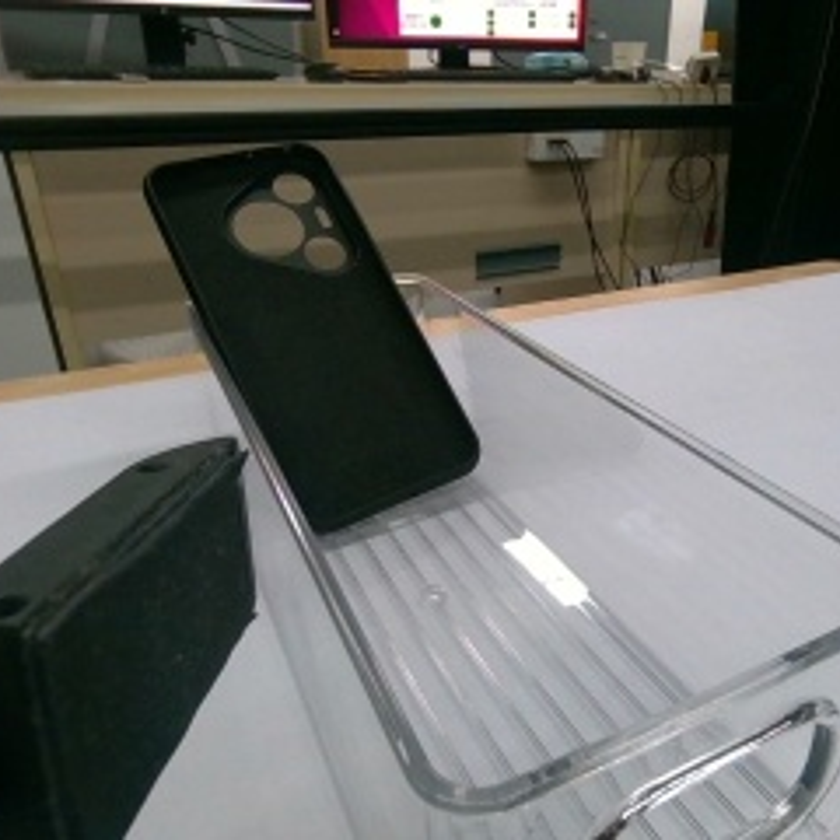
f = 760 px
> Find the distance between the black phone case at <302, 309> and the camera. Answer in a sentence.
In this image, the depth of the black phone case at <302, 309> is roughly 305 millimeters.
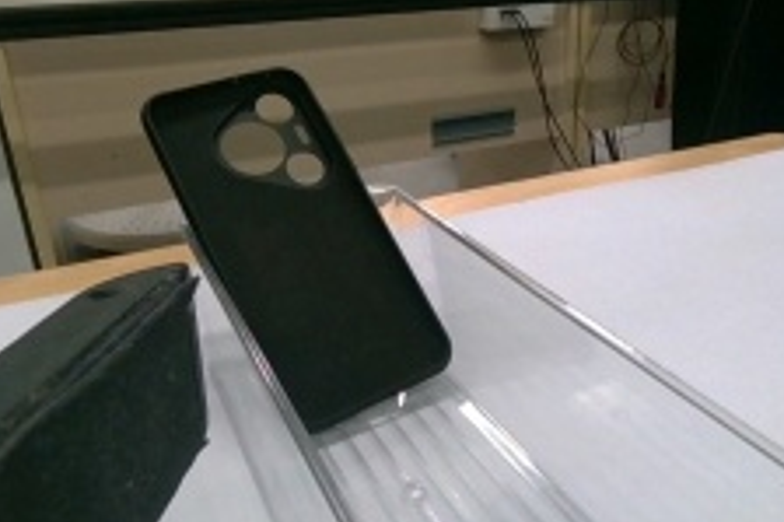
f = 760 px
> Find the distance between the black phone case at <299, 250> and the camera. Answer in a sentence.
In this image, the depth of the black phone case at <299, 250> is roughly 330 millimeters.
